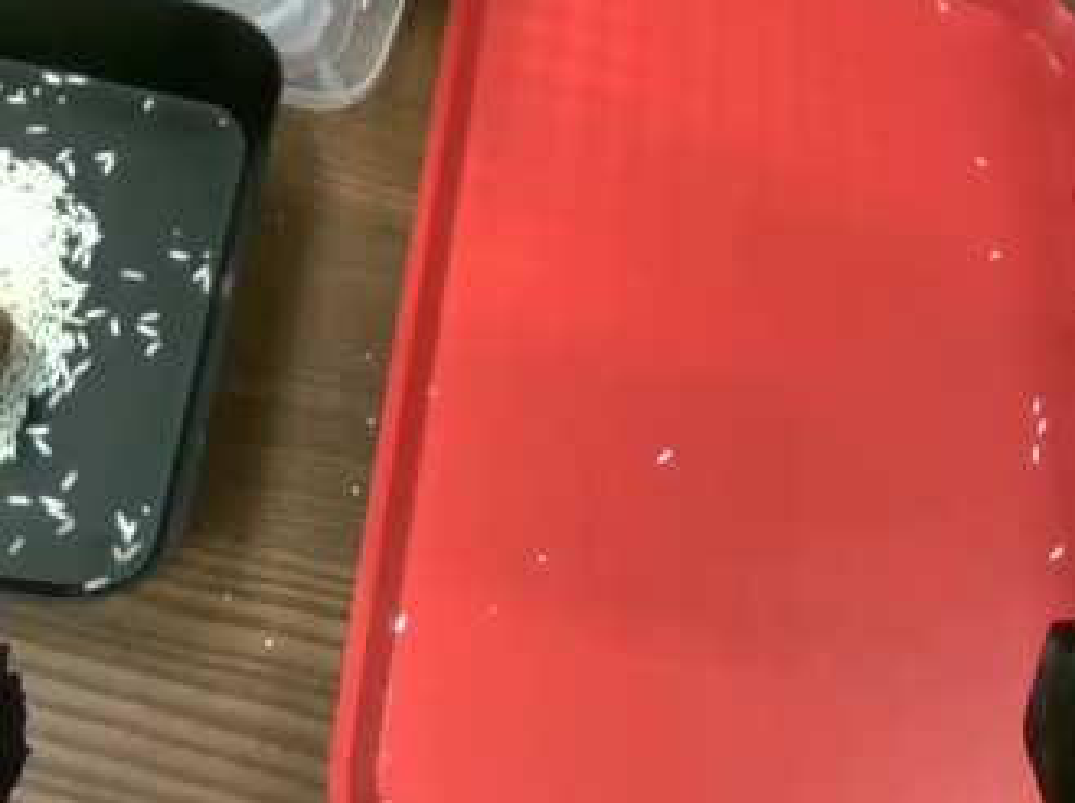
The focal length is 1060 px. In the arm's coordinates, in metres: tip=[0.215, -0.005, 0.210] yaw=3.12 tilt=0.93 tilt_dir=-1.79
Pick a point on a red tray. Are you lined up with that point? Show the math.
Red tray: pixel (779, 452)
Going straight down, the gripper lands at: (310, 763)
Offset right in the image: about 0.151 m
Offset up in the image: about 0.102 m
Image right, in the arm's axes = (cos(yaw), sin(yaw)) = (cos(3.12), sin(3.12)) = (-1.000, 0.022)
Image up, in the arm's axes = (-sin(yaw), cos(yaw)) = (-0.022, -1.000)
Move = offset right * image right + offset up * image up = 0.151 * (-1.000, 0.022) + 0.102 * (-0.022, -1.000) = (-0.153, -0.099) m
New position = tip + move = (0.215, -0.005) + (-0.153, -0.099) = (0.062, -0.104) m
Length of the move = sqrt((-0.153)^2 + (-0.099)^2) = 0.182 m
Lined up (within 0.02 m)? 0.182 >= 0.02, so no
